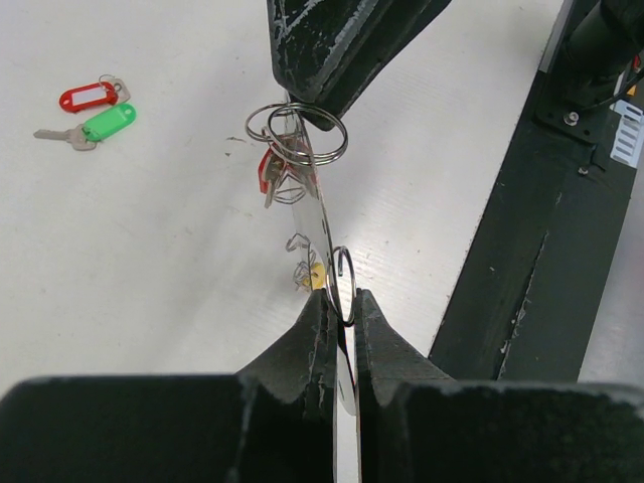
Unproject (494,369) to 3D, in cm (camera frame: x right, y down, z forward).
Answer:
(14.7, 10.9, 36.0)

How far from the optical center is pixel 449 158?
1.343 feet

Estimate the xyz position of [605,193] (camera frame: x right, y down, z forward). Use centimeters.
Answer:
(27.7, -4.7, 40.6)

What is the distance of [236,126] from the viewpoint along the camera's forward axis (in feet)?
1.338

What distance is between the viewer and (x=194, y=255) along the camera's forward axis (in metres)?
0.375

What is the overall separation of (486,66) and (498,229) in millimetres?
174

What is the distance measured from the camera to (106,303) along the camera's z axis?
0.362 metres

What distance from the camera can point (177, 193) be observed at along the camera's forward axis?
1.275ft

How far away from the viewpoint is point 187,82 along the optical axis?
417mm

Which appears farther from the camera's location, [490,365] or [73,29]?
[73,29]

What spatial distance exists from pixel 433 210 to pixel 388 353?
1.062 ft

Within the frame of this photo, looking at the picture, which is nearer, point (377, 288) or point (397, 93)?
point (377, 288)

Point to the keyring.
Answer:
[352,286]

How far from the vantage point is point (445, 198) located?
1.310 feet

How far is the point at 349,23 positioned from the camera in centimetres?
11.7

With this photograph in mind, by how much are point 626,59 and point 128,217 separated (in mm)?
476

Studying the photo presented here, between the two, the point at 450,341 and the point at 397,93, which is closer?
the point at 450,341

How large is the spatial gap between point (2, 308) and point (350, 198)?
294 millimetres
